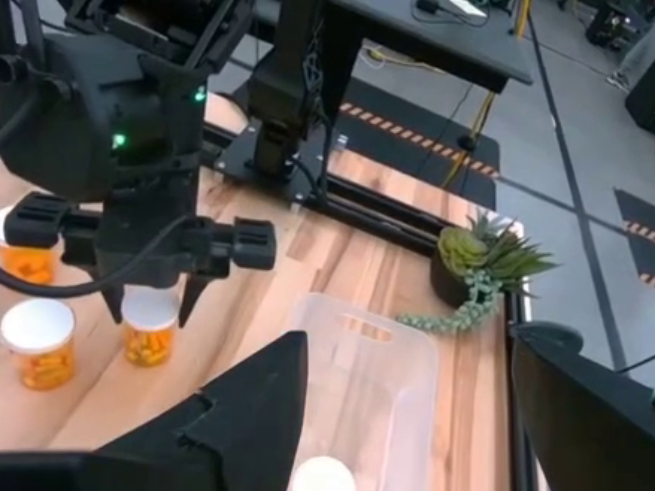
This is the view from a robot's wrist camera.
Operator: Determine if the end effector, advanced 290 mm along its pointing direction, would still be short of the white cap near x=38, y=323. Reply YES or NO.
Robot: NO
Operator: From the wrist camera view, is the white cap near x=38, y=323 on the gripper's left side? Reply YES or NO.
Robot: YES
